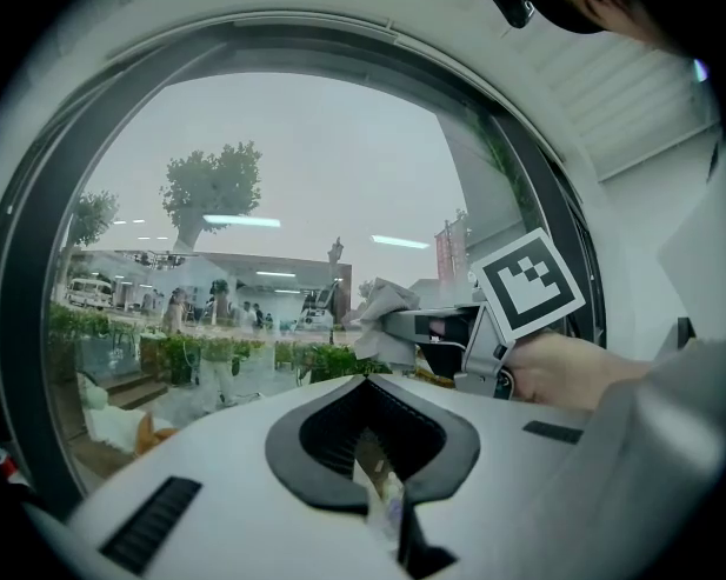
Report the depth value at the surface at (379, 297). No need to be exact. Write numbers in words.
Twenty-one centimetres.
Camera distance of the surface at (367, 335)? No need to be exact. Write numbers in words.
Twenty centimetres.
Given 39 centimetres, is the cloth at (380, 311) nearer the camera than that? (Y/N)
Y.
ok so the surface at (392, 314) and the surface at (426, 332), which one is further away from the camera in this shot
The surface at (392, 314).
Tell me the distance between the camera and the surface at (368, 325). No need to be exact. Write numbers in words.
Twenty centimetres.
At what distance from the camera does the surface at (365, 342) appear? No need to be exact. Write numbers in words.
Twenty centimetres.
